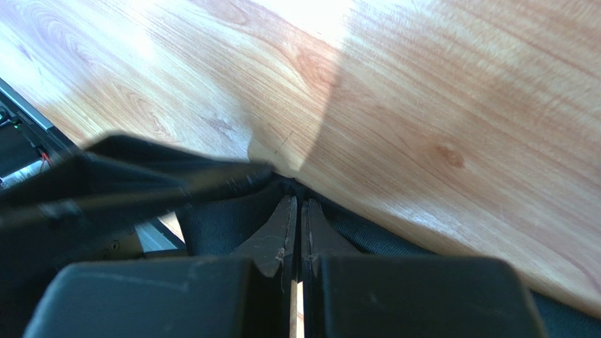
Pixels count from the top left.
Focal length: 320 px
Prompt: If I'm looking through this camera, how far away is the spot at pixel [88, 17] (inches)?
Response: about 7.3 in

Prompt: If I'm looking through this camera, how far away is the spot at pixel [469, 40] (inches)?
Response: about 3.0 in

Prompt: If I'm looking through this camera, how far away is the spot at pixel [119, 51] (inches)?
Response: about 7.3 in

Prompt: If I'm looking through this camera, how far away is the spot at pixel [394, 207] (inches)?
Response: about 4.8 in

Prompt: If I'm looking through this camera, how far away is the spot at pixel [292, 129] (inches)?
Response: about 5.2 in

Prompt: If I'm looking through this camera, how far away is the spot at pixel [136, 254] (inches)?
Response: about 6.8 in

